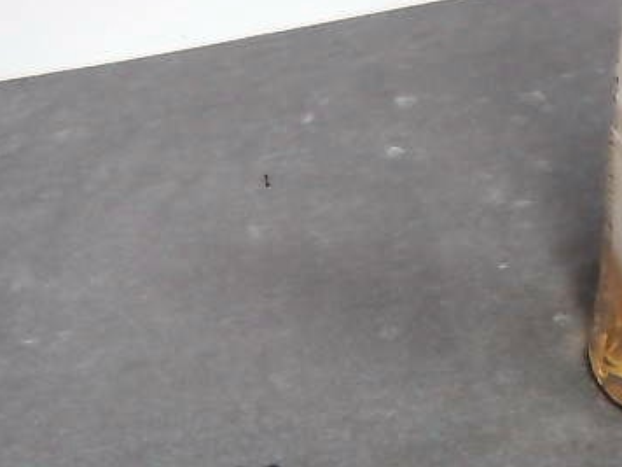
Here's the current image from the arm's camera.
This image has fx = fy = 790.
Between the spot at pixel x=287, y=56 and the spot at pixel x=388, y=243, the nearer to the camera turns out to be the spot at pixel x=388, y=243.
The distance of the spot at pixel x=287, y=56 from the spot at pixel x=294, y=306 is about 33.3 cm.
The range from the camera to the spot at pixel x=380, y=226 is 39.9 cm.
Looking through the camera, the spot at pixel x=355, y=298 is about 35.1 cm away.
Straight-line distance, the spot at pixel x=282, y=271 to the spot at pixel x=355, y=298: 4.4 cm.
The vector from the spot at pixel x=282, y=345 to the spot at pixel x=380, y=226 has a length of 9.7 cm.
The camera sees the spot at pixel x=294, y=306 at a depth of 35.2 cm.
